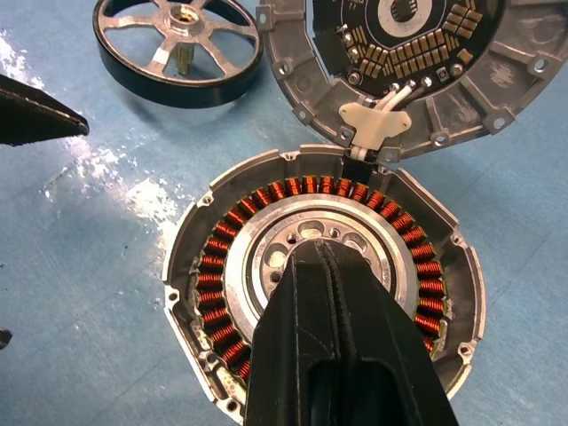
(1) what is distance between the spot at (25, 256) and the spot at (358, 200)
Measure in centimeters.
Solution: About 14.7 centimeters apart.
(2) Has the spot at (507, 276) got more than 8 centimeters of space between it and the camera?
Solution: yes
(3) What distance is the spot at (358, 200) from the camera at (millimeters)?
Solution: Roughly 132 millimeters from the viewpoint.
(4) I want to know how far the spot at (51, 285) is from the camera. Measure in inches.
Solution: Roughly 5.8 inches from the viewpoint.
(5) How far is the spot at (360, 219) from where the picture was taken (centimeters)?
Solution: Close to 12.6 centimeters.
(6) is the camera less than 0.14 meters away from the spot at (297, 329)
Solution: yes
